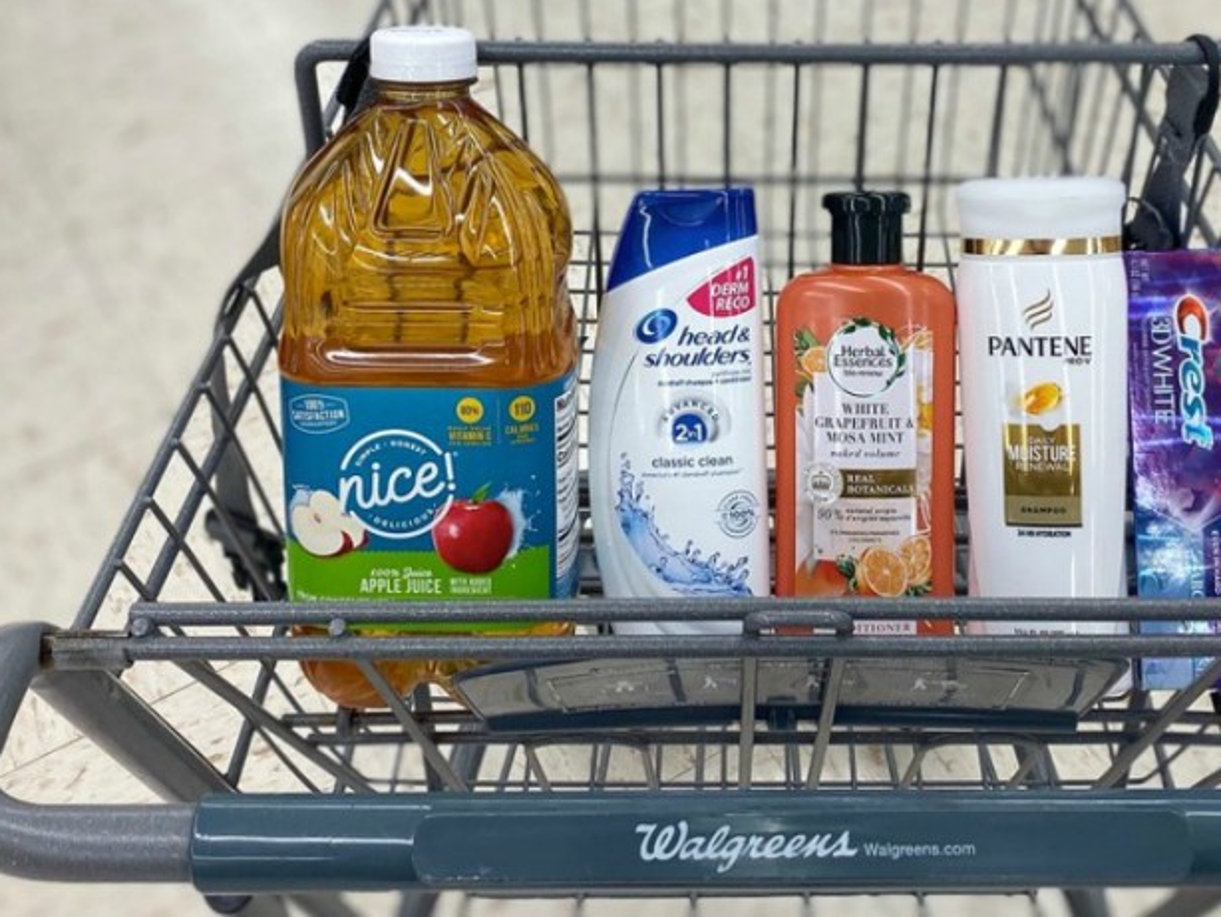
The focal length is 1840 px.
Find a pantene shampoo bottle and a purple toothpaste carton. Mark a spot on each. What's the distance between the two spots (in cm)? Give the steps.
Pantene shampoo bottle: at (1043, 390), depth ≈ 71.4 cm
Purple toothpaste carton: at (1190, 446), depth ≈ 73.3 cm
Difference in the image plane ≈ 6.5 cm
Depth difference = 73.3 − 71.4 = 1.9 cm
Total distance = √(difference in the image plane² + depth difference²) = √(6.5² + 1.9²) = 6.8 cm
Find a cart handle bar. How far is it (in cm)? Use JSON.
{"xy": [796, 822], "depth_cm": 58.8}
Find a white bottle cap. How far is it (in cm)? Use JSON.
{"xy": [1043, 205], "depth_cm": 71.3}
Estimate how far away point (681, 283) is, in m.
0.711
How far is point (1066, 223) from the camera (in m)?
0.713
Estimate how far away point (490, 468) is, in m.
0.680
